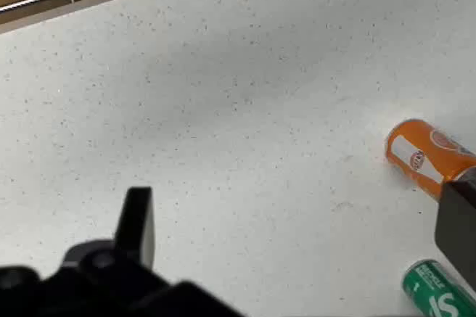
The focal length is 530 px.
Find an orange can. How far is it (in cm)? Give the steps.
Position in the image: (434, 160)
Endpoints: (423, 189), (456, 142)
Size in pixels = √((456 - 423)² + (189 - 142)²) = 57 px
Actual size ≈ 5.5 cm
Distance = focal length × actual size / size in pixels = 530 × 5.5 / 57 = 51.1 cm
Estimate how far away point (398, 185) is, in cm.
60.6
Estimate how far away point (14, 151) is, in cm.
48.4
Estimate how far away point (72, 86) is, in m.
0.468
